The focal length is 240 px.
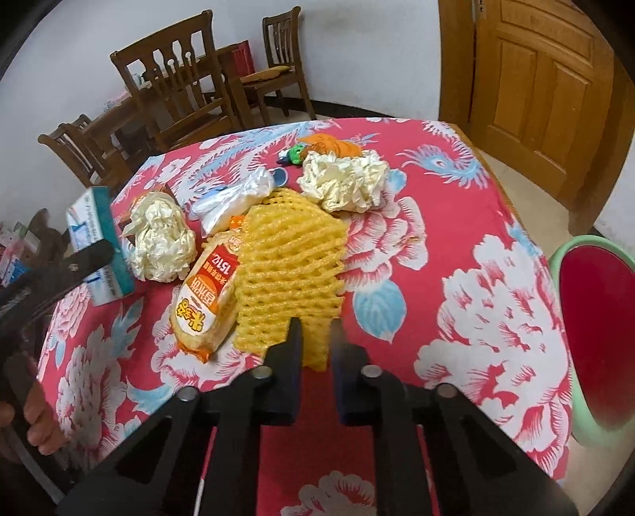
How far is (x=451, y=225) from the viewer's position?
0.554 feet

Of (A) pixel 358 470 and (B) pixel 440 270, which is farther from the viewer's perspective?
(B) pixel 440 270

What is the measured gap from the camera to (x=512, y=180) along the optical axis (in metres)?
0.948

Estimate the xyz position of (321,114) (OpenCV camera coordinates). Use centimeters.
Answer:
(4.8, -115.6, 165.2)

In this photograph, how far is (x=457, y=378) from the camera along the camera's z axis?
4.23 inches

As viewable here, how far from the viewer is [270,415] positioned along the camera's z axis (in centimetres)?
6.2

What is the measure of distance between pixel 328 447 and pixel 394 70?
1.514 metres

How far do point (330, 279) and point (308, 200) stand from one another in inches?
3.13

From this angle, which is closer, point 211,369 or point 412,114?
point 211,369

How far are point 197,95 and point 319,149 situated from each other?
94.4 centimetres

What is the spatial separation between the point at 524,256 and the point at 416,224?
0.096 m

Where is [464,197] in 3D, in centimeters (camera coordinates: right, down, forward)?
(13.4, -5.9, 18.5)

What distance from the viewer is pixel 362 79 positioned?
1.170 meters

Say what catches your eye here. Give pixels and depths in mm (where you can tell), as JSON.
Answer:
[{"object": "red bin", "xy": [599, 330]}, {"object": "paper wad", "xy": [161, 242], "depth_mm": 152}, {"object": "yellow net", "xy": [290, 270]}, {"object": "orange wrapper", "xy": [206, 294], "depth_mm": 132}, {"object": "small green toy", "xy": [296, 155], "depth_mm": 234}, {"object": "clear bag", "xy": [234, 199]}]

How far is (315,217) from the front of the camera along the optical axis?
12.4cm

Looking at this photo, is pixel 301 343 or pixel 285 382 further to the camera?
pixel 301 343

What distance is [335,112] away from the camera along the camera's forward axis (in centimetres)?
154.3

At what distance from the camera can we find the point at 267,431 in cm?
10.9
